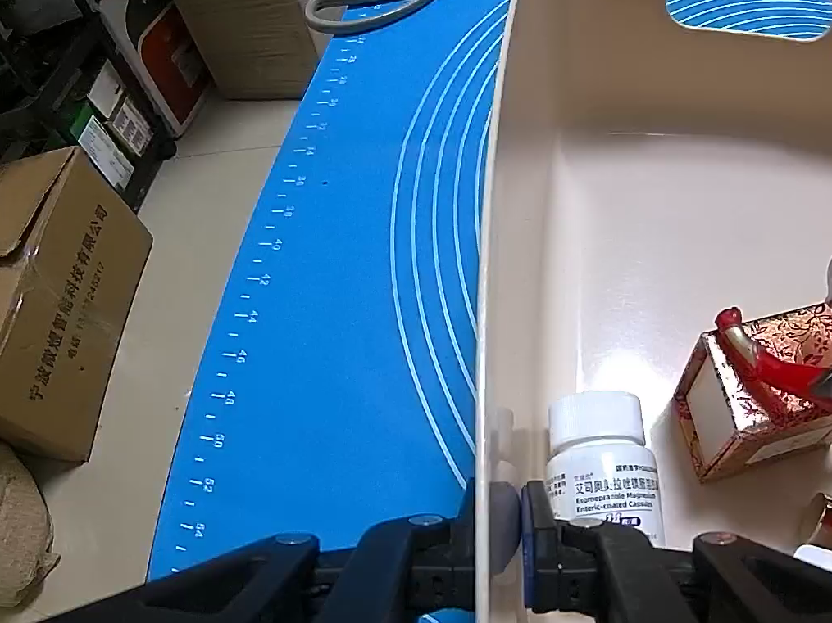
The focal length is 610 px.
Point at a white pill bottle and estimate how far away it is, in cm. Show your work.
Location: (600, 471)
Opposite edges: (546, 476), (655, 465)
Span in the image = √((655 − 546)² + (476 − 465)²) = 110 px
Physical span ≈ 3.5 cm
Distance = focal length × physical span ÷ span in the image = 610 × 3.5 ÷ 110 = 19.4 cm
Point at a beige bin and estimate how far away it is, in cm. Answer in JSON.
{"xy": [673, 173], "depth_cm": 27.9}
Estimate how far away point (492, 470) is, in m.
0.114
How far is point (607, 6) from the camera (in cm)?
23.2
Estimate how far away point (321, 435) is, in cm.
23.7
